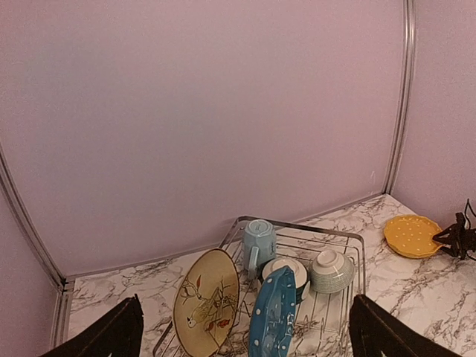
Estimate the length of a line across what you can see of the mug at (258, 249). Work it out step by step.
True size: about 7.0 cm
Endpoints: (243, 249), (275, 249)
Size in the image = 275 - 243 = 32 px
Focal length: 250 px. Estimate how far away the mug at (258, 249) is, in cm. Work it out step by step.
Depth = focal length * true size / size in the image = 250 * 7.0 / 32 = 54.7 cm
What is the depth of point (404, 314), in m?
0.427
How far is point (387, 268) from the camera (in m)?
0.556
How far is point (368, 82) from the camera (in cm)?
65.8
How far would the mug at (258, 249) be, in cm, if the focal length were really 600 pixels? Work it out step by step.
Depth = focal length * true size / size in the image = 600 * 7.0 / 32 = 131.2 cm
